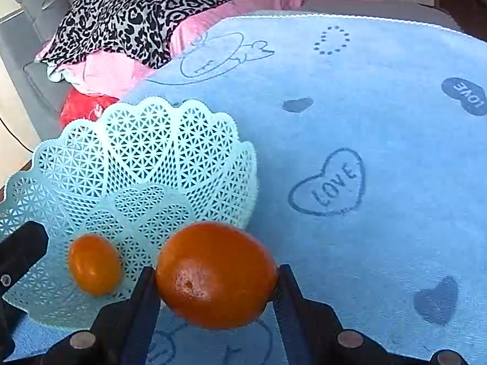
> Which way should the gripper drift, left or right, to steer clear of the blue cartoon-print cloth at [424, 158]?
left
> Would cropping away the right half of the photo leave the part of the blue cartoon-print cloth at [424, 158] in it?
no
